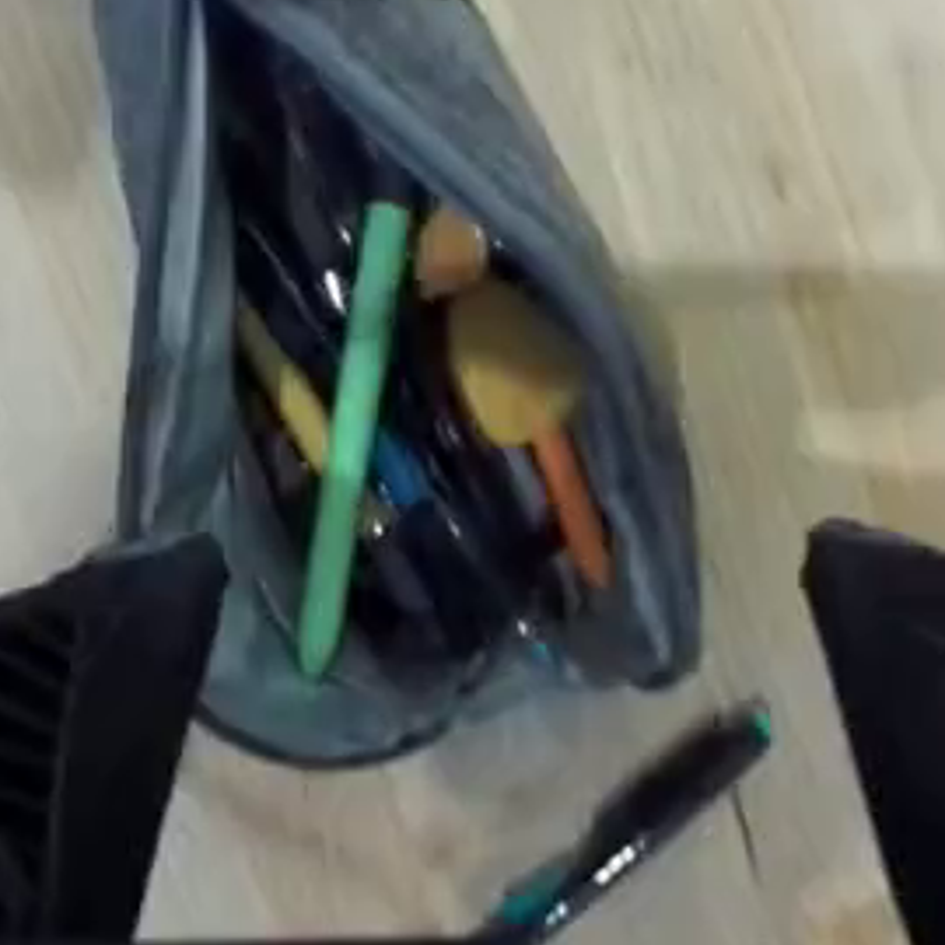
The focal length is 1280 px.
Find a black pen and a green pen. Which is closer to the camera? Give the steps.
Black pen: at (680, 785), depth: about 34.6 cm
Green pen: at (386, 239), depth: about 29.1 cm
Depths: 29.1 < 34.6
Answer: green pen
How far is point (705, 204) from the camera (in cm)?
33.4
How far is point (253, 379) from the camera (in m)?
0.31
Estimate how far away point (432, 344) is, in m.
0.32
